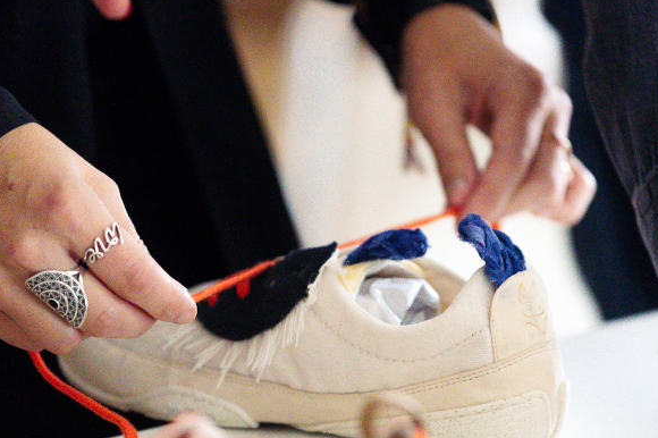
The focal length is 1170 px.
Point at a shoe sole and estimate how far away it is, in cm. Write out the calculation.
Position in the image: (247, 402)
Opposite edges: (69, 381), (564, 409)
Size in the image = sqrt((564 - 69)**2 + (409 - 381)**2) = 496 px
Physical size ~ 26.5 cm
Distance = focal length * physical size / size in the image = 1170 * 26.5 / 496 = 62.5 cm
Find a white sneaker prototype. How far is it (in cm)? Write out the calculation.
Position in the image: (355, 355)
Opposite edges: (59, 362), (557, 348)
Size in the image = sqrt((557 - 59)**2 + (362 - 348)**2) = 498 px
Physical size ~ 26.6 cm
Distance = focal length * physical size / size in the image = 1170 * 26.6 / 498 = 62.5 cm
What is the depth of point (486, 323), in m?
0.608
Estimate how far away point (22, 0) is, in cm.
78.6
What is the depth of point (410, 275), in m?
0.660
